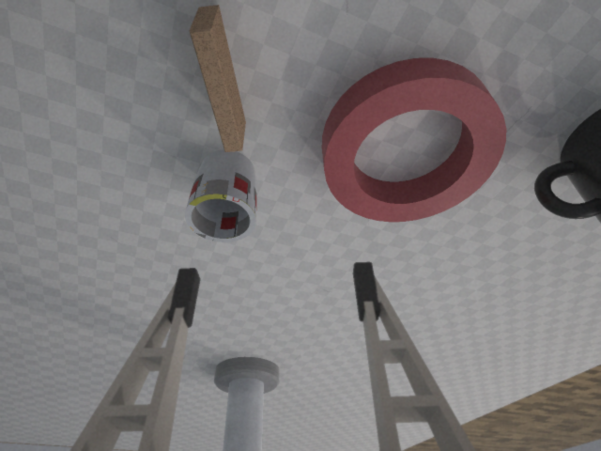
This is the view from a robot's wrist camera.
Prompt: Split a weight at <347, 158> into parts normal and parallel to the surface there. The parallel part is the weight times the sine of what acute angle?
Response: 0°.

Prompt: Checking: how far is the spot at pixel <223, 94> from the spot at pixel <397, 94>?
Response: 9.5 centimetres.

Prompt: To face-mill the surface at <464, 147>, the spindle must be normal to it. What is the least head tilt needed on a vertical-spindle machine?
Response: 90°.

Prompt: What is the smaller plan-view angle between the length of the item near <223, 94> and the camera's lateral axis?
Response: 84°.

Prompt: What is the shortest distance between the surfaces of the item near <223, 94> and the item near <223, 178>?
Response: 1.9 centimetres.

